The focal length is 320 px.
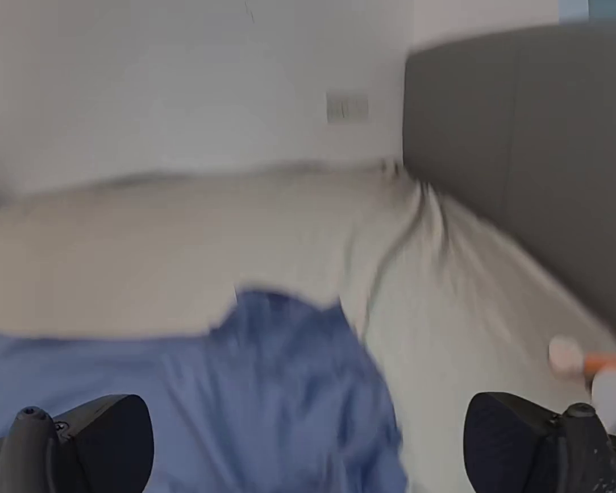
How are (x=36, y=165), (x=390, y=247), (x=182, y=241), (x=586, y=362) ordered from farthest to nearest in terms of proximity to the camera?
1. (x=36, y=165)
2. (x=182, y=241)
3. (x=390, y=247)
4. (x=586, y=362)

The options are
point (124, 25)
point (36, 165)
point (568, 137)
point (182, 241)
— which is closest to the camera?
point (568, 137)

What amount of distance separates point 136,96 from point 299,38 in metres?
0.732

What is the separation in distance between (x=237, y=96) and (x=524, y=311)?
124.3cm

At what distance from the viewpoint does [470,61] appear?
2.324 ft

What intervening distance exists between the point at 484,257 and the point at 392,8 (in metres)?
1.121

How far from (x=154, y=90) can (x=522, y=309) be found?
145.6 centimetres

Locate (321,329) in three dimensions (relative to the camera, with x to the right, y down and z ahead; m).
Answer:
(0.019, 0.119, 0.451)

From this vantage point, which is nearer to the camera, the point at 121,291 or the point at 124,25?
the point at 121,291

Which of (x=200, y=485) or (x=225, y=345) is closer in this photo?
(x=200, y=485)

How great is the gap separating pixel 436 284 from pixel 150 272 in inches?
22.26

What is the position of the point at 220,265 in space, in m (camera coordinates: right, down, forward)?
(-0.177, 0.038, 0.638)

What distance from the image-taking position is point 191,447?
29.0 centimetres

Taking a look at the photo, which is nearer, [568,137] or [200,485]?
[200,485]

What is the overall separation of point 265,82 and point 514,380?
1291mm

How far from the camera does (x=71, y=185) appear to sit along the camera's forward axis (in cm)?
129.0

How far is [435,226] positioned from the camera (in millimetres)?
789

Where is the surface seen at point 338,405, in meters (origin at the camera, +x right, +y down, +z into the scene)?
(0.034, 0.177, 0.331)

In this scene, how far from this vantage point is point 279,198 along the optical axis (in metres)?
1.004

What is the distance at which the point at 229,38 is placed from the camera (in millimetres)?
1112

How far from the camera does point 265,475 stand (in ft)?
0.884

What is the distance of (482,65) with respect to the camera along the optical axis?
0.660 meters

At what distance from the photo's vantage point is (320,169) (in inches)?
53.94
